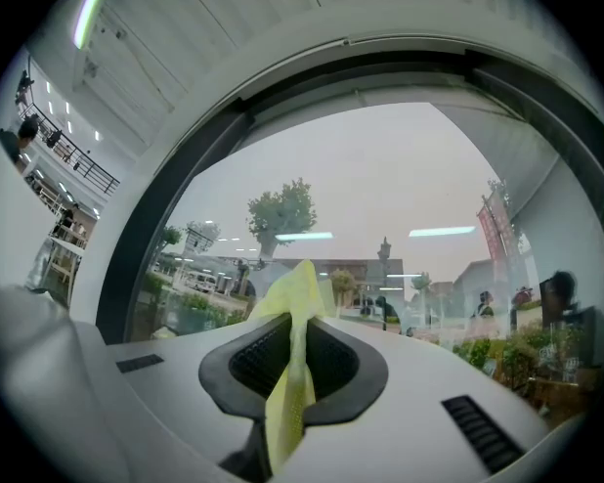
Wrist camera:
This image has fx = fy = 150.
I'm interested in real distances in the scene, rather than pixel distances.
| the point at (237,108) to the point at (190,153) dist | 58.5 cm. |
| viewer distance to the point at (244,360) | 6.6 cm. |
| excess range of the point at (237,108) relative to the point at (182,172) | 25.8 cm. |
